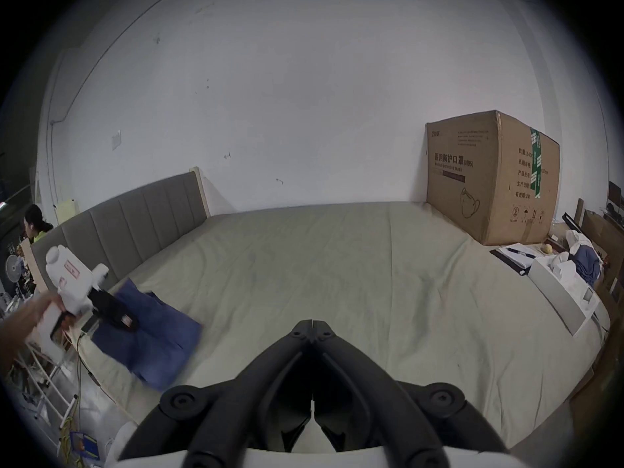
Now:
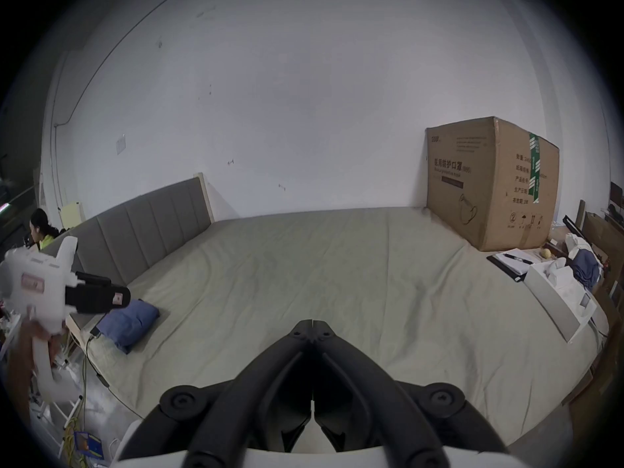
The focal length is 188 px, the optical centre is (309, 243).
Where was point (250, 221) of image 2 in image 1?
[247, 216]
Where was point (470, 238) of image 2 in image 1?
[472, 232]
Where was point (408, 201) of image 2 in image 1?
[407, 196]
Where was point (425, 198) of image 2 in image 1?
[425, 192]
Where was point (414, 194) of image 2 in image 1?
[414, 189]
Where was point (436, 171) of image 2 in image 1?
[436, 165]
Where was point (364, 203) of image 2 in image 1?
[363, 197]
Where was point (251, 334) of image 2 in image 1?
[248, 330]
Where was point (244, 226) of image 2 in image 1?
[240, 220]
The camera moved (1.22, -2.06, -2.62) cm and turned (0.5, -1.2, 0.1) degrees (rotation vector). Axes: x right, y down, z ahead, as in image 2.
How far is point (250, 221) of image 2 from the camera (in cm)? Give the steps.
Match in image 1: (247, 216)
Lens distortion: small
With the camera's turn undone = (247, 216) rotated by (-0.5, 1.2, -0.1) degrees = (251, 218)
Disparity in y = 218 - 221 = -3 px, too small to triangulate
Estimated depth ≈ 112.8 cm
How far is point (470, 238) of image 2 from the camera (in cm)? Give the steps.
Match in image 1: (472, 232)
Lens distortion: too large to triangulate
Estimated depth ≈ 59.3 cm
